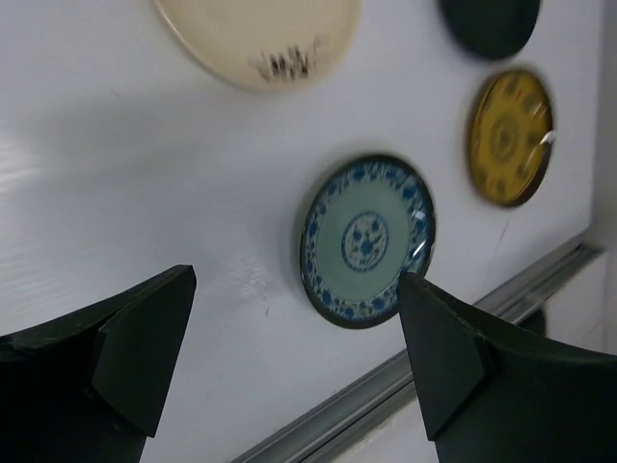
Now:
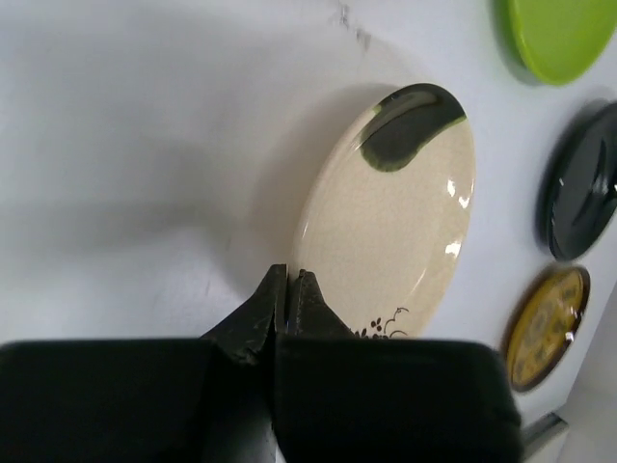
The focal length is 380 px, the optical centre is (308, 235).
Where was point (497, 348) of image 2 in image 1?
[465, 169]
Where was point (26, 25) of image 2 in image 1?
out of view
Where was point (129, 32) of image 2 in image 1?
out of view
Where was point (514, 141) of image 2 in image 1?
out of view
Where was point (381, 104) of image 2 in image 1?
out of view
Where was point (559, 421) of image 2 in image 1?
[590, 246]
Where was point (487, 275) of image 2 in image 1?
[414, 93]
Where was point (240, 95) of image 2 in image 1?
out of view
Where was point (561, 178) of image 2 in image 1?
out of view
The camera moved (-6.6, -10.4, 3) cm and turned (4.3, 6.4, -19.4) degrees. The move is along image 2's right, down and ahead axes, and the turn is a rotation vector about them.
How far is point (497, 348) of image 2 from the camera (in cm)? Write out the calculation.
Same point in image 1: (465, 169)
Lens distortion: small
Corrected for the turn = (465, 169) rotated by (-4.3, -6.4, 19.4) degrees = (425, 246)
Shift in y = 246 - 348 = -102 px
Pixels from centre = 246 - 235 = 11 px
Depth = (focal length * move down - pixels from centre * move ahead) / shift = (380 * (-10.4) - 11 * 3) / (-102) = (-3952 - 33) / (-102) = -3985 / (-102) = 39.1 cm
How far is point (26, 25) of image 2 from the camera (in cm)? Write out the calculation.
Same point in image 1: out of view, so can't triangulate
Depth: about 11.7 cm
